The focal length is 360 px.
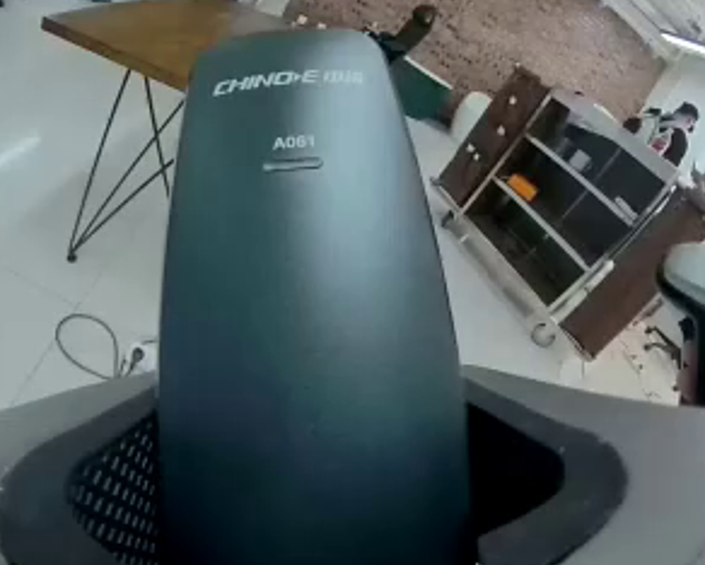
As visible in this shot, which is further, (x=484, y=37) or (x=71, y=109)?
(x=484, y=37)

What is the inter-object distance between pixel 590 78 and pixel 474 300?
3694 millimetres

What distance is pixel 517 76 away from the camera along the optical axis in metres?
1.573

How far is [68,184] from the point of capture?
0.961 meters

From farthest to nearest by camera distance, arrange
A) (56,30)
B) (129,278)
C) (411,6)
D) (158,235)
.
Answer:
1. (411,6)
2. (158,235)
3. (129,278)
4. (56,30)

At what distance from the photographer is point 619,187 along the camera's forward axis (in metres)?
1.647

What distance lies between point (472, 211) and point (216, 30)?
1.637 meters

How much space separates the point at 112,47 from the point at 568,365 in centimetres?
214.0

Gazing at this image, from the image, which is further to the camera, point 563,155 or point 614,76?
point 614,76

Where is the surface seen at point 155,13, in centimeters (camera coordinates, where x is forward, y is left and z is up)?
(60.9, 45.8, 60.8)

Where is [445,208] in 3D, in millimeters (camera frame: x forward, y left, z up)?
(2241, -587, 440)

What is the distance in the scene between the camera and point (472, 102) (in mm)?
3503

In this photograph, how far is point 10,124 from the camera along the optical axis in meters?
0.924

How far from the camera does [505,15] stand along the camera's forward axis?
3.045m

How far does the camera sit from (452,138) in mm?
3650

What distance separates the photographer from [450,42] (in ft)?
10.706

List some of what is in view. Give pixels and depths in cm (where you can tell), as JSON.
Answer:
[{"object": "dark grey telephone handset", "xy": [307, 274]}, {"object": "table", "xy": [165, 35], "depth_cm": 54.7}]

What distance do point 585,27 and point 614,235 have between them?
10.284 feet
